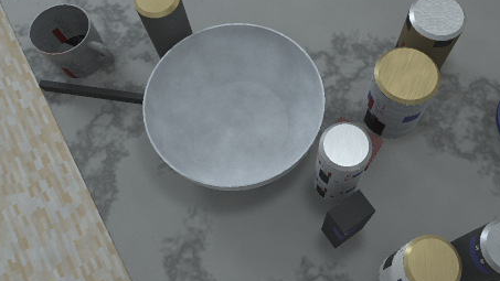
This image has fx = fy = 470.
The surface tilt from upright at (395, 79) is 90 degrees.
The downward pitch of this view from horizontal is 69 degrees.
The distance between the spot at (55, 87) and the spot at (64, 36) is 8.4cm.
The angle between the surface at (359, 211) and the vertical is 90 degrees.
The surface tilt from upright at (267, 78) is 51 degrees.
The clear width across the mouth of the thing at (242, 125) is 20.6cm.
